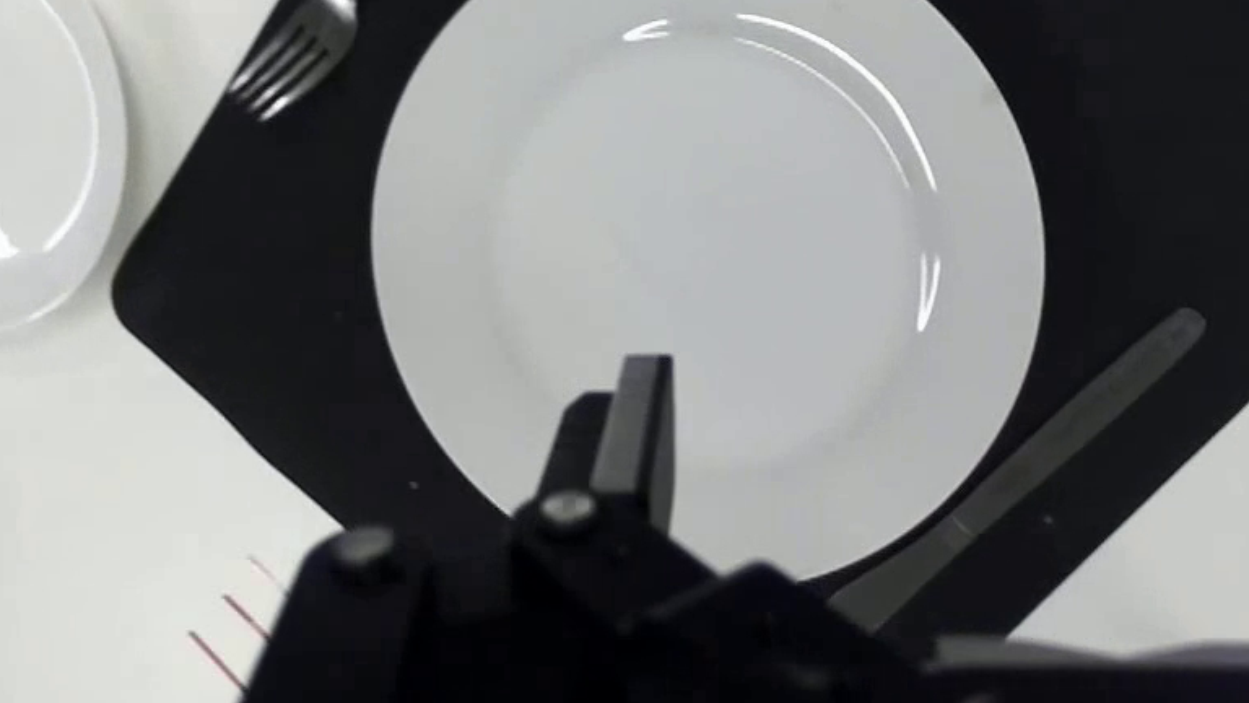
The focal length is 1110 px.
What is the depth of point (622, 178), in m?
0.409
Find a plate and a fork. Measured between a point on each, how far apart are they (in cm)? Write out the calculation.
Plate: at (709, 168), depth ≈ 40.2 cm
Fork: at (296, 59), depth ≈ 43.4 cm
Difference in the image plane ≈ 16.8 cm
Depth difference = 43.4 - 40.2 = 3.2 cm
Distance = sqrt(difference in the image plane^2 + depth difference^2) = sqrt(16.8^2 + 3.2^2) = 17.1 cm
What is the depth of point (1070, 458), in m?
0.398
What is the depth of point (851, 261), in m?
0.396
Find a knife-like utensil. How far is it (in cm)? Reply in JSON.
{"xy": [890, 583], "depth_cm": 41.8}
